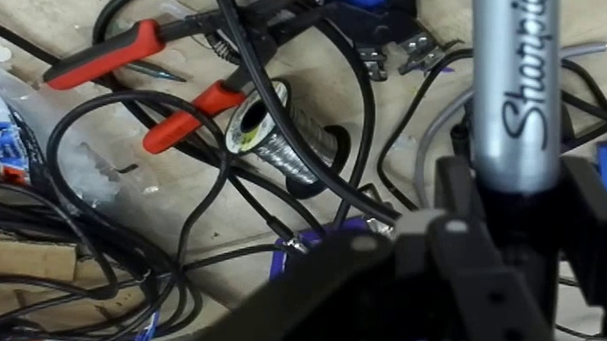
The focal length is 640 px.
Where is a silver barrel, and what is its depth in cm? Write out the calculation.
Pixel: (506, 78)
Edges: (474, 5), (559, 5)
Apparent size = 559 − 474 = 85 px
Actual size ≈ 1.9 cm
Depth = focal length × actual size / apparent size = 640 × 1.9 / 85 = 14.3 cm
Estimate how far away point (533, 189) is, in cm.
15.2
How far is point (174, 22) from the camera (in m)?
0.338
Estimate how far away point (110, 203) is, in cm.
47.0
